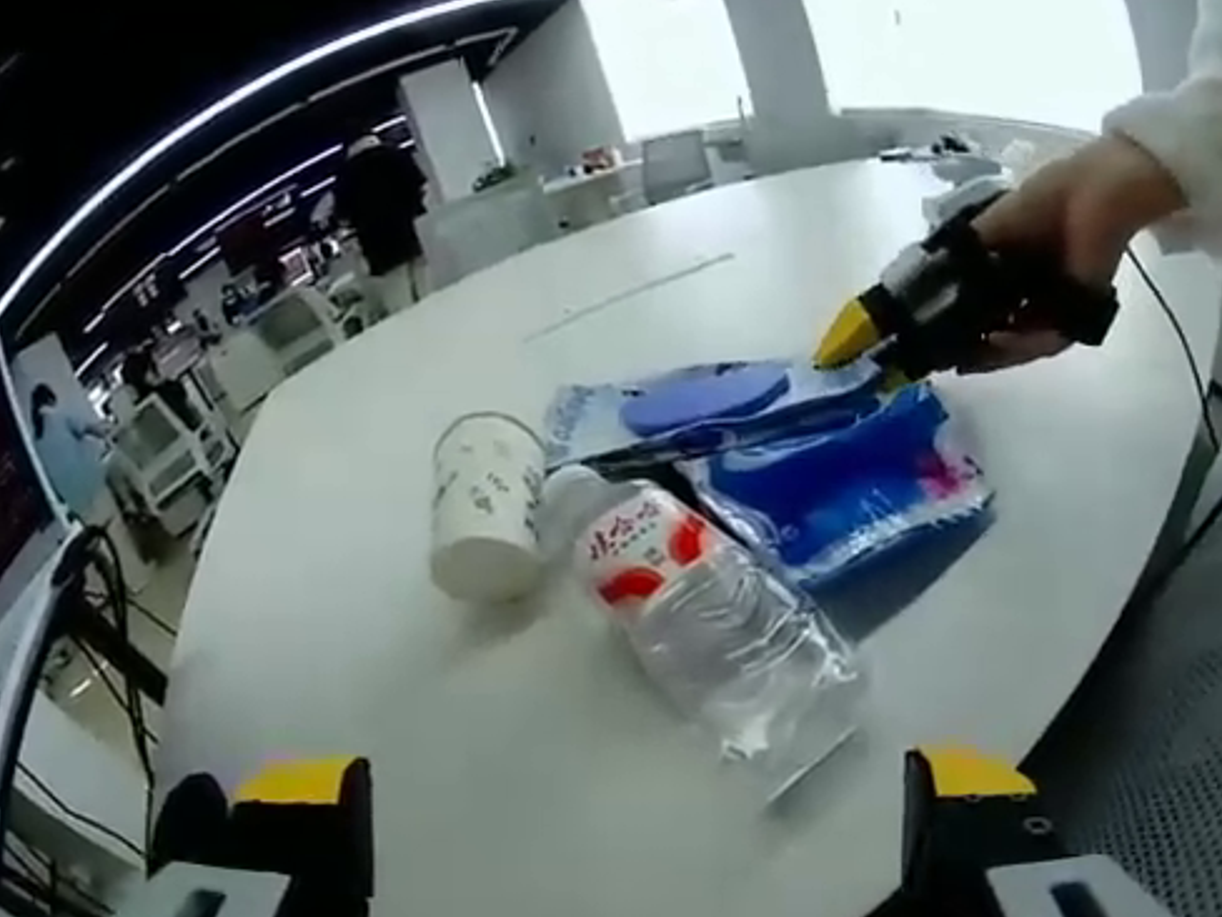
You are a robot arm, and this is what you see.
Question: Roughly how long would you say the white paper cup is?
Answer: 9.4 cm

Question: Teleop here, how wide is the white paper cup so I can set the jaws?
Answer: 4.8 cm

